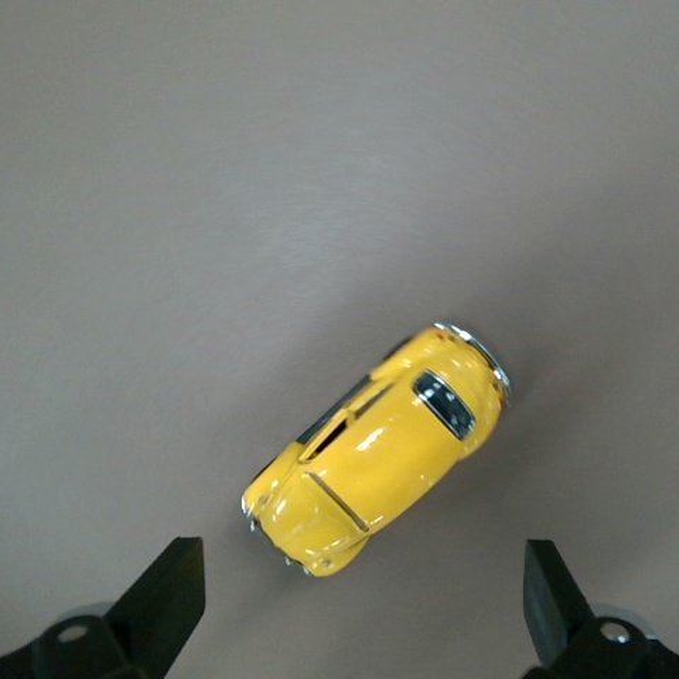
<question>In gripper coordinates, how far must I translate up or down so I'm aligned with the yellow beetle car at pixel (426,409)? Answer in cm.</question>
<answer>Go 3.9 cm up.</answer>
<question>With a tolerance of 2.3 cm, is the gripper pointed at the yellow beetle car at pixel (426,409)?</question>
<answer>No</answer>
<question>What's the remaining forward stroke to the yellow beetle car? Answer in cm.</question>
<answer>Estimated 2.4 cm.</answer>
